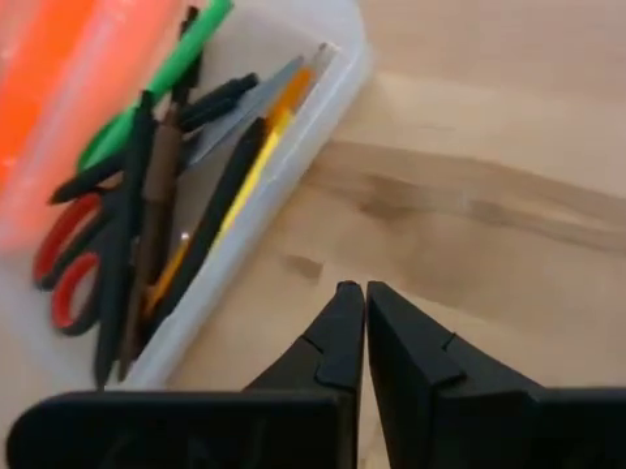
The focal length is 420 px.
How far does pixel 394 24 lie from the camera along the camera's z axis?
18.7 centimetres

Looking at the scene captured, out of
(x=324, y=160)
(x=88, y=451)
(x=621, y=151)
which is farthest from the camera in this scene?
(x=324, y=160)

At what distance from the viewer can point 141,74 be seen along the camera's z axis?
249 millimetres

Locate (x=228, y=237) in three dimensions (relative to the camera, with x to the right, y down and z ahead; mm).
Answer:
(-40, 1, 204)

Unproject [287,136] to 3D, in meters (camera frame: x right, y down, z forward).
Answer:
(-0.011, -0.045, 0.197)

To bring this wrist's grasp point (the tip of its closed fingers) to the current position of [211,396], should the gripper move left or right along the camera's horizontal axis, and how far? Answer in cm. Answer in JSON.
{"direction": "left", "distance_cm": 2.4}

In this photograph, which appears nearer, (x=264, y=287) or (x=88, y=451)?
(x=88, y=451)

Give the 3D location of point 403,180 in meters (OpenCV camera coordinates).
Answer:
(0.039, -0.023, 0.179)

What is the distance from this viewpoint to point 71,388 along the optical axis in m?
0.254

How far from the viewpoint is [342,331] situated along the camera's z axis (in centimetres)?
7.7

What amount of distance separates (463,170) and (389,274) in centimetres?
5.2

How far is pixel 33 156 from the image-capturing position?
0.265 meters

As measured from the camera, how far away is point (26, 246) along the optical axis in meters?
0.277

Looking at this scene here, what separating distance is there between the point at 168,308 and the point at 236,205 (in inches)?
2.45

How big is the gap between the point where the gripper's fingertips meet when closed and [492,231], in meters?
0.079

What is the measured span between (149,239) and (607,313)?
0.653ft

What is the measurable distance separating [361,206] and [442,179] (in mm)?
36

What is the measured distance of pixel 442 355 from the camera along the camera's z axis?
2.69 inches

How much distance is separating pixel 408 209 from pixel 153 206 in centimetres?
12.5

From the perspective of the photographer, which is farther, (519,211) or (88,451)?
(519,211)

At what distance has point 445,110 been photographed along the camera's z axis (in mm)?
174

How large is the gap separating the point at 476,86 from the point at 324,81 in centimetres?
6.7

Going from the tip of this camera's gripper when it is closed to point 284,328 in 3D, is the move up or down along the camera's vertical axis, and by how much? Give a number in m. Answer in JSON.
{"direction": "down", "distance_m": 0.026}

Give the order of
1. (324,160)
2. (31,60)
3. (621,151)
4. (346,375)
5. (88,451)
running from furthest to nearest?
1. (31,60)
2. (324,160)
3. (621,151)
4. (346,375)
5. (88,451)

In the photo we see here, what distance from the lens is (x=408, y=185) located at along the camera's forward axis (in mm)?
178

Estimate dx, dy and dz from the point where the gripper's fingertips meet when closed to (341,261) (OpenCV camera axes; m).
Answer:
(-0.003, -0.006, 0.079)

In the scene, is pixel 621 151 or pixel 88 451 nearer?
pixel 88 451
